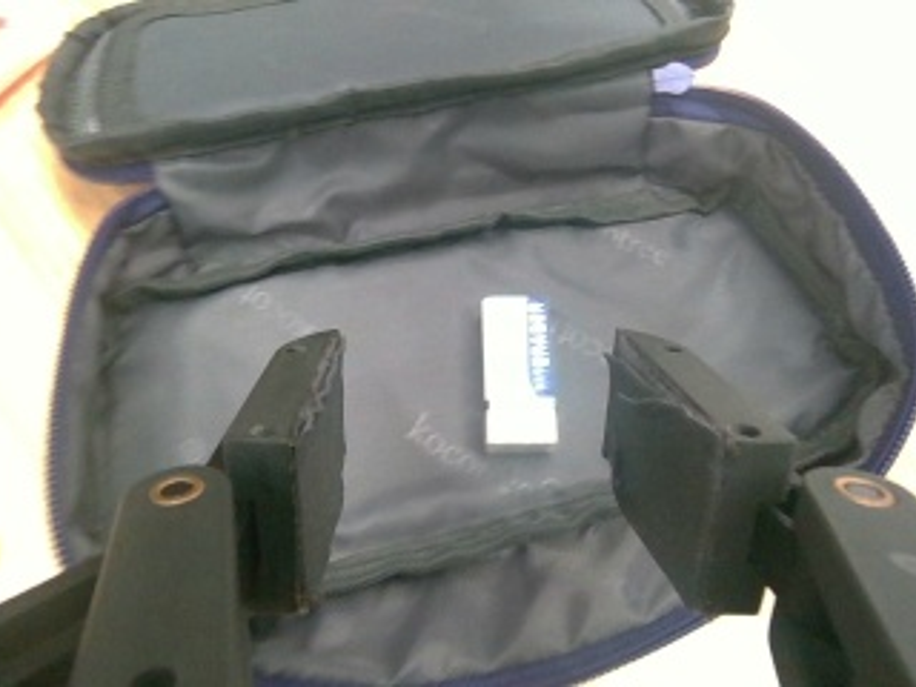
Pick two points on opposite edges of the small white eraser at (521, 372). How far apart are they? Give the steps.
Real size ≈ 1.7 cm
Endpoints: (485, 374), (551, 372)
Size in pixels = √((551 − 485)² + (374 − 372)²) = 66 px
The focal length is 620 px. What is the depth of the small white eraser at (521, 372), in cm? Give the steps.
Distance = focal length × real size / size in pixels = 620 × 1.7 / 66 = 16.0 cm
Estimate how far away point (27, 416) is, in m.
0.175
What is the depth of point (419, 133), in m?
0.189
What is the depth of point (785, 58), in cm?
24.5
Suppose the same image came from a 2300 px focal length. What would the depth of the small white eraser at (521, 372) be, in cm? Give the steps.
Distance = focal length × real size / size in pixels = 2300 × 1.7 / 66 = 59.2 cm
